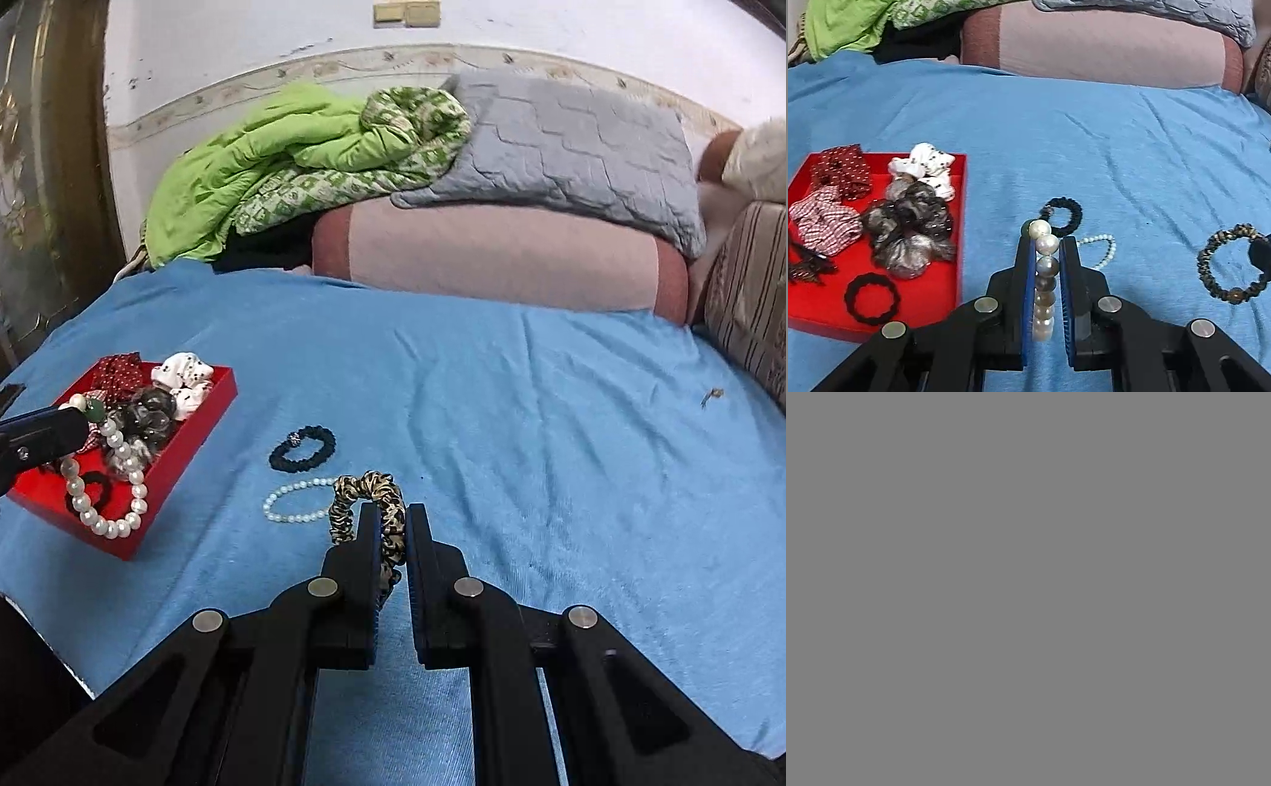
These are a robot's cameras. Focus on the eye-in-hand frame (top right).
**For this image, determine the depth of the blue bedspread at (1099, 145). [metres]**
Its depth is about 0.469 m.

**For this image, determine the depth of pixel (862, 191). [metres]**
Its depth is about 0.333 m.

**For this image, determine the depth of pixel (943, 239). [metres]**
Its depth is about 0.284 m.

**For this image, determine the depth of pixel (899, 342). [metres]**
Its depth is about 0.068 m.

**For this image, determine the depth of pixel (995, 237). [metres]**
Its depth is about 0.323 m.

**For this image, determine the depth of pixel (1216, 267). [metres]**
Its depth is about 0.296 m.

